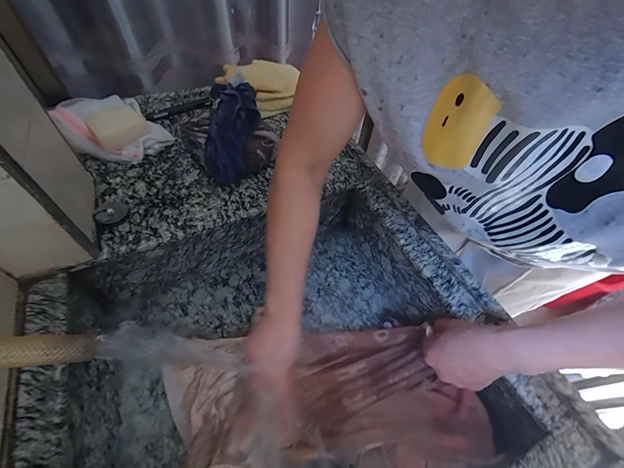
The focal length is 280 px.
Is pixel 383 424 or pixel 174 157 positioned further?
pixel 174 157

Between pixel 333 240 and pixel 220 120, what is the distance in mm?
340

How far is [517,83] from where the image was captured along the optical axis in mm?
195

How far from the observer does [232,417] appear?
41.7cm

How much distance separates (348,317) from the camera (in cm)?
54.4

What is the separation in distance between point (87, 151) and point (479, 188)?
2.115 feet

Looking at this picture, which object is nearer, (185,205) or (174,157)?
(185,205)

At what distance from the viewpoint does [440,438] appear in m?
0.38

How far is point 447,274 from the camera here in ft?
1.39

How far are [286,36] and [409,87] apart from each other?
2.424 ft

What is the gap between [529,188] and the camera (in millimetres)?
257

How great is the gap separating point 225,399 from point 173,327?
0.16 meters

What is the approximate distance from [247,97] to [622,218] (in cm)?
50.1

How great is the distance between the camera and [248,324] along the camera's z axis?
51.9 centimetres

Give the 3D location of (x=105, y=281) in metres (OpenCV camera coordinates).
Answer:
(-0.341, 0.078, 0.458)

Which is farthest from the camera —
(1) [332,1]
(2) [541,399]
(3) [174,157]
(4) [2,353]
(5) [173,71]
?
(5) [173,71]

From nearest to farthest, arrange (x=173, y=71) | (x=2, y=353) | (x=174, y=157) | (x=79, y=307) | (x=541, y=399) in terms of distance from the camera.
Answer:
(x=2, y=353) → (x=541, y=399) → (x=79, y=307) → (x=174, y=157) → (x=173, y=71)

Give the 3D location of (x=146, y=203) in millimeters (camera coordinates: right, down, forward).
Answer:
(-273, -50, 460)

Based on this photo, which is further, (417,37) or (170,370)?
(170,370)

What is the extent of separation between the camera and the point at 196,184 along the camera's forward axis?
0.49 m

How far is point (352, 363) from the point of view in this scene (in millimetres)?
462

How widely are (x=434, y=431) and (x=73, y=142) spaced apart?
30.74 inches

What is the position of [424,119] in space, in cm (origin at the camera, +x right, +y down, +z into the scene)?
(10.3, -10.5, 25.5)
